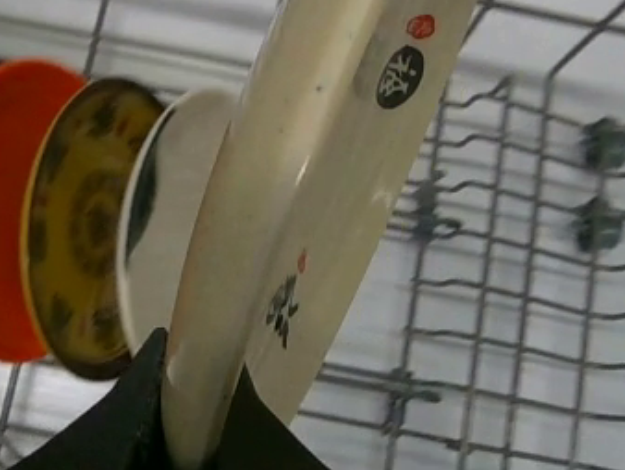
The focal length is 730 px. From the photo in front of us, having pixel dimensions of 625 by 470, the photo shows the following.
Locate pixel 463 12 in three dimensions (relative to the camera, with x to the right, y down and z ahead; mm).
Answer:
(37, -56, 191)

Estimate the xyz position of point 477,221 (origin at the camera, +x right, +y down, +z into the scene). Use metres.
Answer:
(0.104, -0.009, 0.481)

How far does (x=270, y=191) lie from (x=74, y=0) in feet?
1.405

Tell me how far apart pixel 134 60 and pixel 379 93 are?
317 mm

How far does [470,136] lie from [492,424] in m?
0.184

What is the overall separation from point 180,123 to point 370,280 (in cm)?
18.3

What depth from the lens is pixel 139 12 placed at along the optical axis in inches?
18.47

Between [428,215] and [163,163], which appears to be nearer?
[163,163]

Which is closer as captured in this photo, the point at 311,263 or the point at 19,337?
the point at 311,263

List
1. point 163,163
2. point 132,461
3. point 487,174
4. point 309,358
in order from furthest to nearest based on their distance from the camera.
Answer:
point 487,174, point 163,163, point 309,358, point 132,461

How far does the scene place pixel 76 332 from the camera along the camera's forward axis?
0.341 m

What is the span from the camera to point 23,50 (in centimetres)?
44.8

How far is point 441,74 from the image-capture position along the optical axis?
205 mm

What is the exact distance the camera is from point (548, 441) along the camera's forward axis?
46.4 cm

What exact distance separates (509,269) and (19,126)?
0.311 m

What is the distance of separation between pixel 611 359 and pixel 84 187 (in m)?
0.346

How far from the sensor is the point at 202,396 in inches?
3.81

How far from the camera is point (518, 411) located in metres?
0.464

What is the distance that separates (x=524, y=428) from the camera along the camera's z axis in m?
0.463

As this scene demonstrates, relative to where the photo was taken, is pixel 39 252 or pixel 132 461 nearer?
pixel 132 461

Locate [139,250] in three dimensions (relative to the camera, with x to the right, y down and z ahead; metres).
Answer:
(-0.077, 0.007, 0.317)

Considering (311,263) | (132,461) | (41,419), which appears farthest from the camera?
(41,419)

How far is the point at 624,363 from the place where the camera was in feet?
1.589
